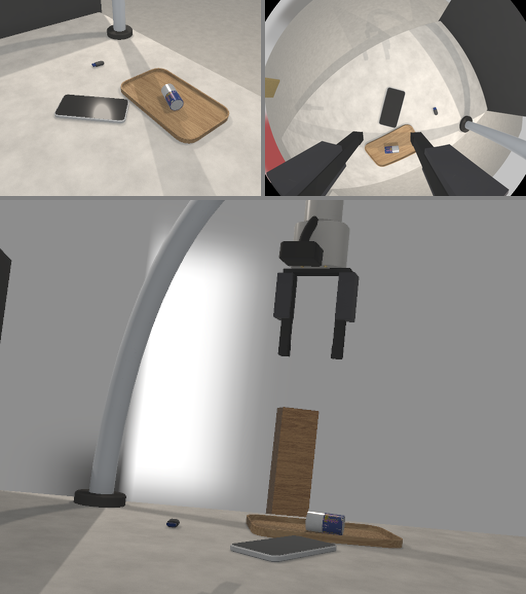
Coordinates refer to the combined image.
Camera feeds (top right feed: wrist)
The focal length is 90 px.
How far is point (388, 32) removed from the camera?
3.449ft

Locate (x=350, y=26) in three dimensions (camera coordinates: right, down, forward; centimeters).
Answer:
(-69.4, -109.5, 103.7)

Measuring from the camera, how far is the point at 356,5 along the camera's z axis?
1.029 metres

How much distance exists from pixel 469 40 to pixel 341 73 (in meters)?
0.662

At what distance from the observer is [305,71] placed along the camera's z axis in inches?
40.43

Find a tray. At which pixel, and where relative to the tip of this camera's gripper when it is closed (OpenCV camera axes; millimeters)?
(391, 140), offset (-5, 135, 269)

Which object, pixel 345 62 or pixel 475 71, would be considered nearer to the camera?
pixel 475 71

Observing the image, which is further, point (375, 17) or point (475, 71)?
point (375, 17)

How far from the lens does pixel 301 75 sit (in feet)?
3.364

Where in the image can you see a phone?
(392, 107)

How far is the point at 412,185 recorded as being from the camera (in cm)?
108.6

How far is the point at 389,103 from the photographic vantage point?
0.380 m

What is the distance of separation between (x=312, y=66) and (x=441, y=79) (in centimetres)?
173.6

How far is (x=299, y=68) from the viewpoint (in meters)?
1.021

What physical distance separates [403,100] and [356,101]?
0.656ft

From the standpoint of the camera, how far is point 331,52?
1.037 m

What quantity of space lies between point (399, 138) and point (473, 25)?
0.634 metres

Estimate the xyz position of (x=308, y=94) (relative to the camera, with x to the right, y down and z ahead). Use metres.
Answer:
(-1.378, -0.061, 1.034)

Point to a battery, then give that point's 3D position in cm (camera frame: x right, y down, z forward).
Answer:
[392,149], at (-1.5, 21.8, 35.7)

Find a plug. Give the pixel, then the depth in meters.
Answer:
(435, 111), 0.382 meters
